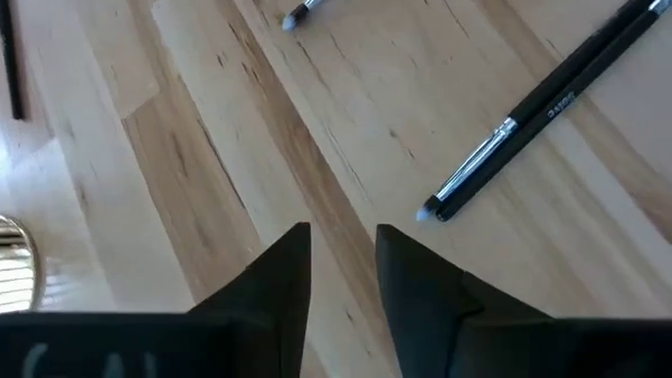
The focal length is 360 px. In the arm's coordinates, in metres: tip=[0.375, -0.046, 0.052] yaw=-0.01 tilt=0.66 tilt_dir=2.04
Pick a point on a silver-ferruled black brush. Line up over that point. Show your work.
Silver-ferruled black brush: pixel (548, 109)
Going straight down, the gripper lands at: (377, 248)
Error right in the picture ≈ 0.068 m
Error up in the picture ≈ 0.050 m
Picture right, in the arm's axes = (cos(yaw), sin(yaw)) = (cos(-0.01), sin(-0.01)) = (1.000, -0.010)
Picture up, in the arm's axes = (-sin(yaw), cos(yaw)) = (0.010, 1.000)
Move = error right · picture right + error up · picture up = 0.068 · (1.000, -0.010) + 0.050 · (0.010, 1.000) = (0.069, 0.049) m
Goal = tip + move = (0.375, -0.046) + (0.069, 0.049) = (0.444, 0.003) m
Distance to move = √(0.069² + 0.049²) = 0.085 m
Lined up before the move (within 0.02 m)? 0.085 ≥ 0.02, so no
